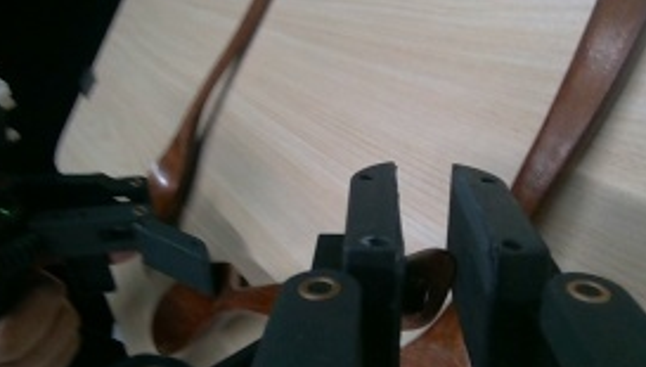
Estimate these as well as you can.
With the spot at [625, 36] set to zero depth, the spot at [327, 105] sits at 94 millimeters.
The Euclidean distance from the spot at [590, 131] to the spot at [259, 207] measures 144 millimeters.
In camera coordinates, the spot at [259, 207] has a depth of 226 millimeters.
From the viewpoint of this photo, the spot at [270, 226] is 216 millimeters away.
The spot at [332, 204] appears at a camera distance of 190 millimeters.
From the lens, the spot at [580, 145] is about 117 millimeters away.
